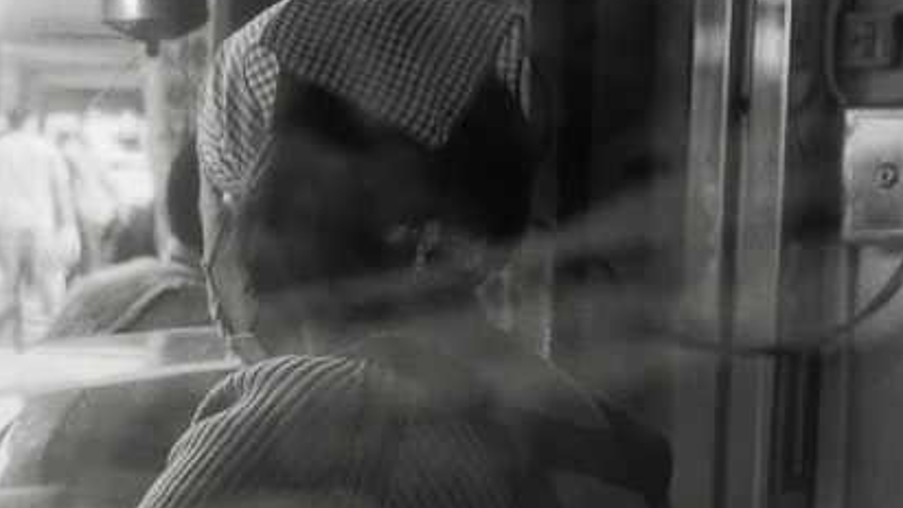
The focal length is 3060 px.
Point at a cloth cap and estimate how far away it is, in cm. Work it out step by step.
Location: (358, 66)
Opposite edges: (204, 101), (524, 27)
Apparent span = sqrt((524 - 204)^2 + (101 - 27)^2) = 328 px
Real span ≈ 21.5 cm
Depth = focal length * real span / apparent span = 3060 * 21.5 / 328 = 200.6 cm
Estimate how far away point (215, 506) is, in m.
1.984
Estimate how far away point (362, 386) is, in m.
1.994
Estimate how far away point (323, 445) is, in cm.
198.4
